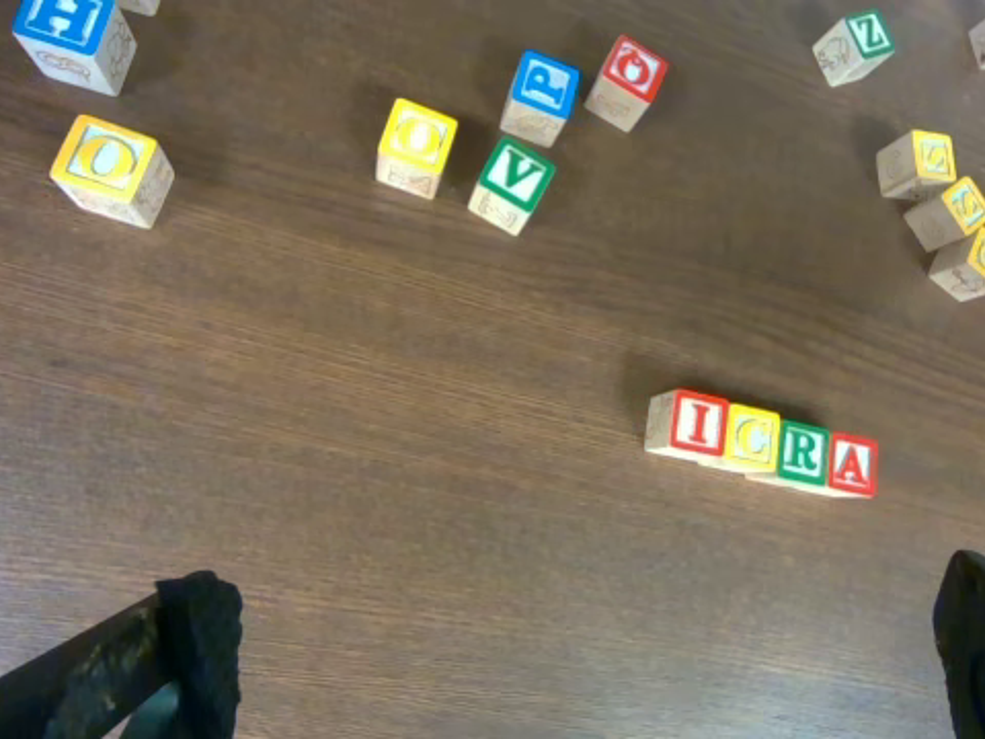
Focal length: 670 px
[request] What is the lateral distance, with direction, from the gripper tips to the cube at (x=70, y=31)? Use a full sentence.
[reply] To line the gripper up with the cube at (x=70, y=31), it needs to move 8.0 in to the left.
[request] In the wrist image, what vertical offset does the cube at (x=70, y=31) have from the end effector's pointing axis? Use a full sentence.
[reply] In the gripper frame, the vertical correction needed to align with the cube at (x=70, y=31) is 3.1 in up.
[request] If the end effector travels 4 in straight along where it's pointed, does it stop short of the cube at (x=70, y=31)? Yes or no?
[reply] yes
